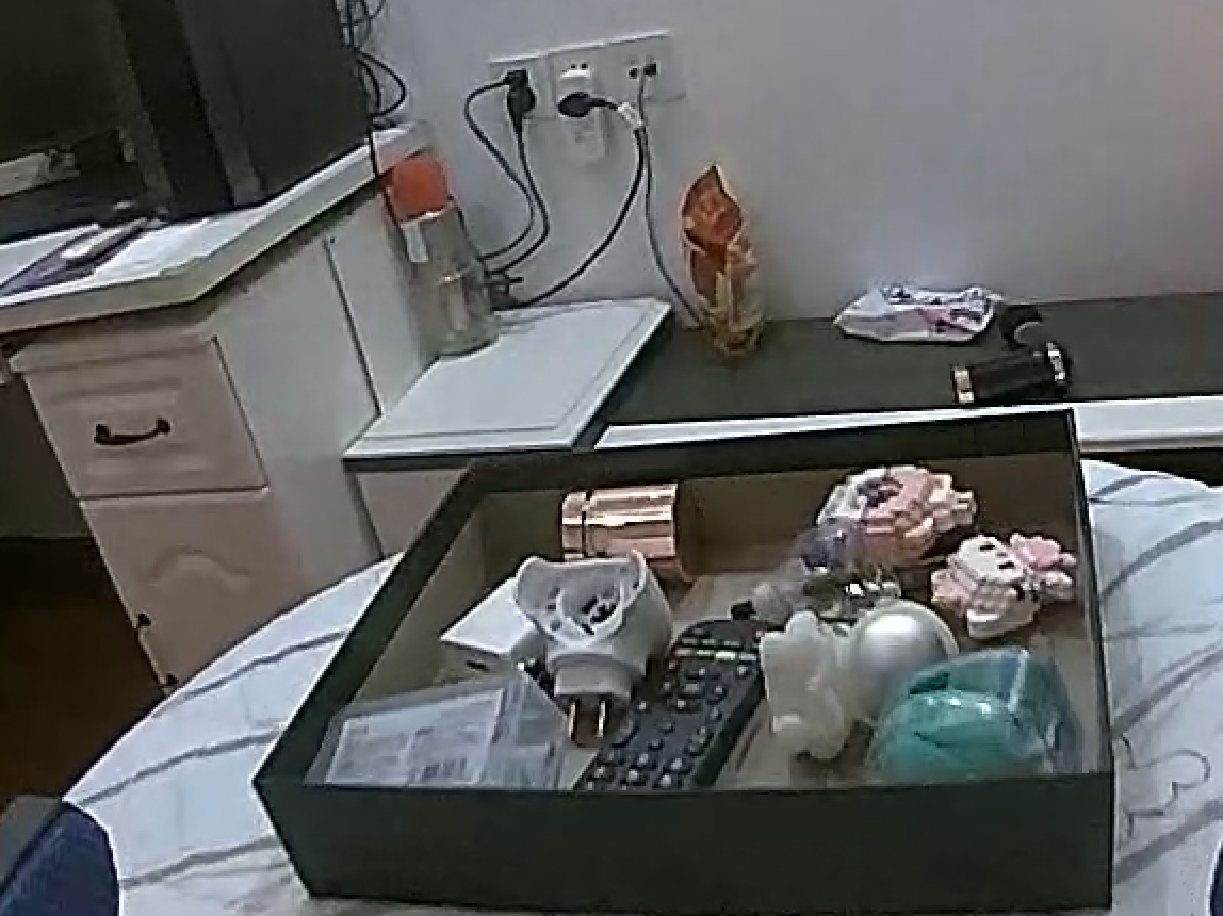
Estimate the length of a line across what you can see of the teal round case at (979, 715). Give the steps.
True size ~ 6.0 cm
Opposite edges: (880, 722), (1067, 709)
Apparent size = sqrt((1067 - 880)**2 + (722 - 709)**2) = 187 px
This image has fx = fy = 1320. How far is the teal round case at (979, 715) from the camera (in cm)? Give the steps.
Depth = focal length * true size / apparent size = 1320 * 6.0 / 187 = 42.4 cm
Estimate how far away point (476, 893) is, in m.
0.419
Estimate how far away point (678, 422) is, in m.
1.477
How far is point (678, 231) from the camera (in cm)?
169.9
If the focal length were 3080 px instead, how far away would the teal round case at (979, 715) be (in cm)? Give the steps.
Depth = focal length * true size / apparent size = 3080 * 6.0 / 187 = 98.8 cm
